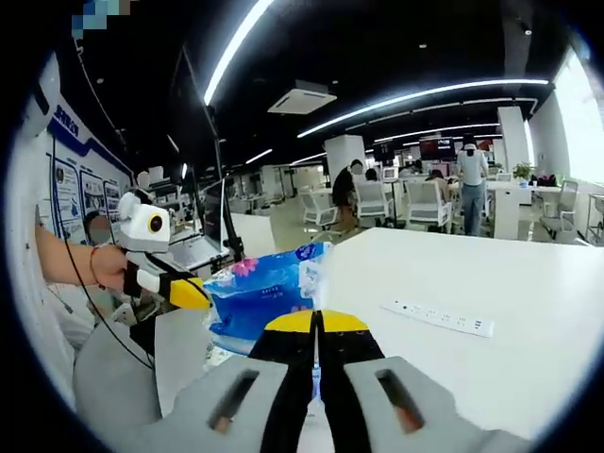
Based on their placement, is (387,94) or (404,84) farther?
(387,94)

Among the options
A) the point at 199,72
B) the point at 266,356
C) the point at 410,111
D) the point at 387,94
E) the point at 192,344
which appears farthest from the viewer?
the point at 410,111

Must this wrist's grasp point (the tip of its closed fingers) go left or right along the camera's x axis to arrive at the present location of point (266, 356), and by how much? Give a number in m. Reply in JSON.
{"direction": "left", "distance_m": 0.029}

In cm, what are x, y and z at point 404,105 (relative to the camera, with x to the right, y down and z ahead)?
(234.2, -290.7, 407.9)

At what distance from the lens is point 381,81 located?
113.04 inches

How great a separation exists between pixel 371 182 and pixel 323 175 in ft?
9.851

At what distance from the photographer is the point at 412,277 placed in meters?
0.547

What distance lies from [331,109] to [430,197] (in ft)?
10.386

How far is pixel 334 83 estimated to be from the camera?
270.2 centimetres

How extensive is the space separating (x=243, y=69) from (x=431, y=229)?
10.870 feet

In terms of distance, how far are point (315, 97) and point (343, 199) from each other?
192.4 cm

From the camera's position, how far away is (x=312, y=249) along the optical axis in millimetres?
164

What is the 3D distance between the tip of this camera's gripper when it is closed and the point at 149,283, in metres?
0.202

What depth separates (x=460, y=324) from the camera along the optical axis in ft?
0.991

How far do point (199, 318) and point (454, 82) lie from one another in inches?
175.52

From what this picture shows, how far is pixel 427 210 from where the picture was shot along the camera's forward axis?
2212 millimetres

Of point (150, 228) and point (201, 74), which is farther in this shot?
point (201, 74)

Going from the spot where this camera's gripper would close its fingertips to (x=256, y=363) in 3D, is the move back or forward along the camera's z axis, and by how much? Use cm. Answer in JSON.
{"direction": "back", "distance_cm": 7.3}

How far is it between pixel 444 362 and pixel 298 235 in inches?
152.16

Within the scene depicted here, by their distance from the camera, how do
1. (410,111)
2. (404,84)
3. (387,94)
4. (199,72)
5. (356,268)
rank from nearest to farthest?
1. (356,268)
2. (199,72)
3. (404,84)
4. (387,94)
5. (410,111)

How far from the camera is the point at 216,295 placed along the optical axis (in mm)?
157

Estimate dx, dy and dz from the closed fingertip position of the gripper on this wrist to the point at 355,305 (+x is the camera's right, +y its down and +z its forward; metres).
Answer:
(0.103, 0.173, 0.361)

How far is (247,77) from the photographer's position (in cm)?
226.9

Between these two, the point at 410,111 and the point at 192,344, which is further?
the point at 410,111

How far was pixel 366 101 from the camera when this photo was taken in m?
3.764

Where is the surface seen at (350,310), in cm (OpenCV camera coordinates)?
(9.9, 23.4, 47.2)

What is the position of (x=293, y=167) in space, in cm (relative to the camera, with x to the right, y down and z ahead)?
(-51.6, -147.7, 552.4)
